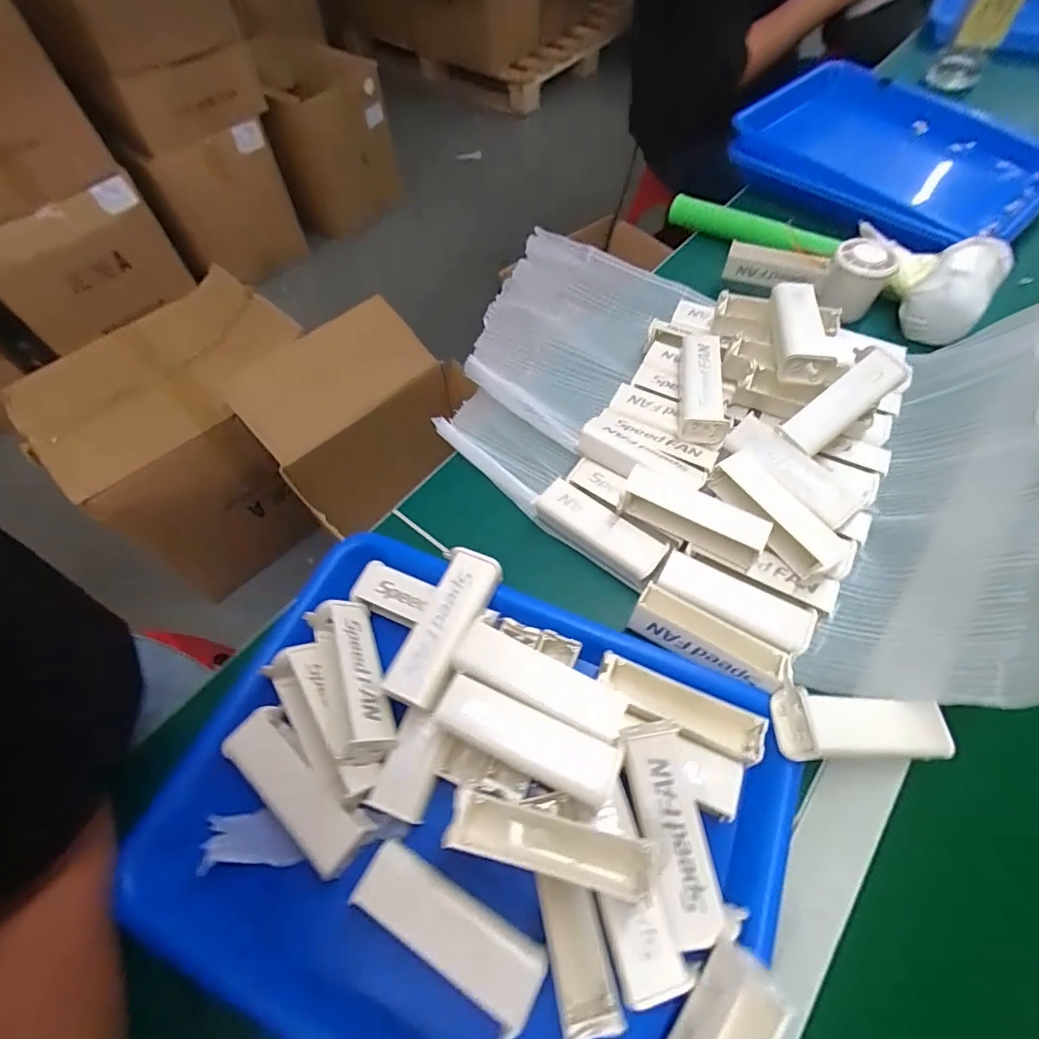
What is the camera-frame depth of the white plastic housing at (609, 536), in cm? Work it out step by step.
Edges: (538, 496), (657, 571)
True span across the line of sight ≈ 10.9 cm
Apparent span = √((657 − 538)² + (571 − 496)²) = 141 px
Focal length ≈ 500 px
Distance from the camera = focal length × true span ÷ apparent span = 500 × 10.9 ÷ 141 = 38.7 cm
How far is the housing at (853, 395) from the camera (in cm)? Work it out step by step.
Edges: (795, 445), (897, 358)
True span across the line of sight ≈ 9.9 cm
Apparent span = √((897 − 795)² + (445 − 358)²) = 134 px
Distance from the camera = focal length × true span ÷ apparent span = 500 × 9.9 ÷ 134 = 36.9 cm
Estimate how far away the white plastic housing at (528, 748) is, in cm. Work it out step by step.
Edges: (440, 701), (615, 782)
True span across the line of sight ≈ 11.1 cm
Apparent span = √((615 − 440)² + (782 − 701)²) = 193 px
Distance from the camera = focal length × true span ÷ apparent span = 500 × 11.1 ÷ 193 = 28.8 cm
